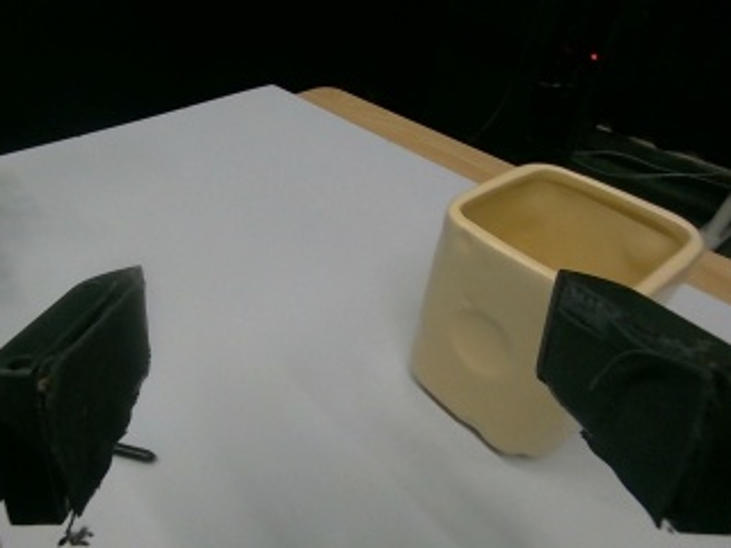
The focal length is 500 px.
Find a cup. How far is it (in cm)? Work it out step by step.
Position in the image: (542, 222)
Endpoints: (446, 409), (606, 186)
Span in pixels = sqrt((606 - 446)**2 + (409 - 186)**2) = 274 px
Actual span ~ 13.1 cm
Depth = focal length * actual span / span in pixels = 500 * 13.1 / 274 = 23.9 cm
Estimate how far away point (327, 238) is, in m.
0.379
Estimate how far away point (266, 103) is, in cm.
57.8
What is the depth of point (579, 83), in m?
1.545
